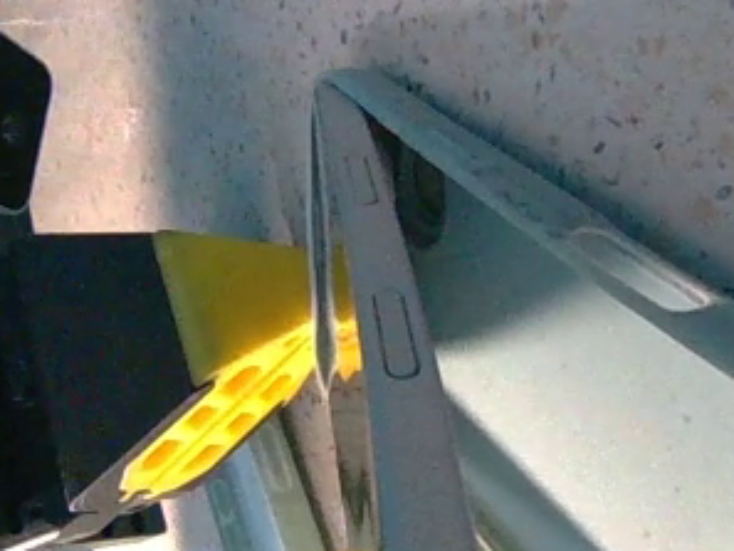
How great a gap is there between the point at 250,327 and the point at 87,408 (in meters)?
0.04

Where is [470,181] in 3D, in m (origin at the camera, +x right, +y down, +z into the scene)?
(0.016, -0.014, 0.144)

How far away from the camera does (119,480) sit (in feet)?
0.68

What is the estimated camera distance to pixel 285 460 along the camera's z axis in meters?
0.26

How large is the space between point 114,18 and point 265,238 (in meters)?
0.15

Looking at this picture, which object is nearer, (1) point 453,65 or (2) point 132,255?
(1) point 453,65

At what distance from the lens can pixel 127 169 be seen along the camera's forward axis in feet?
1.28

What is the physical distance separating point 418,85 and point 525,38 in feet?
0.11

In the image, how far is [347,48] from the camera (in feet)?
0.65

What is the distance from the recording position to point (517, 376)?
6.24 inches

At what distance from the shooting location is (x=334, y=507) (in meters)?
0.25

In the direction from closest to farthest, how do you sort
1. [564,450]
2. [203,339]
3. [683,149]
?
1. [683,149]
2. [564,450]
3. [203,339]

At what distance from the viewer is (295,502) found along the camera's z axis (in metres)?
0.26

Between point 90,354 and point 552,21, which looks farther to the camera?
point 90,354

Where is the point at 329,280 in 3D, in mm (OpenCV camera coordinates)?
(-8, 1, 206)

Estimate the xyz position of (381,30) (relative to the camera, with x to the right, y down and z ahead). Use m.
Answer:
(0.003, -0.047, 0.184)

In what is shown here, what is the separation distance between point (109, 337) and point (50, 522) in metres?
0.04

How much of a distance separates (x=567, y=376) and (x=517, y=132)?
0.127 ft

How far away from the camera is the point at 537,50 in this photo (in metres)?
0.14

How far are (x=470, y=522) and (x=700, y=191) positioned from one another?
0.191ft

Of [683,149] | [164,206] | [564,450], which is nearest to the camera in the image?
[683,149]

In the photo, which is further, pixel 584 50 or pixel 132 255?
pixel 132 255

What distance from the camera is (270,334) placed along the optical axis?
20.7cm
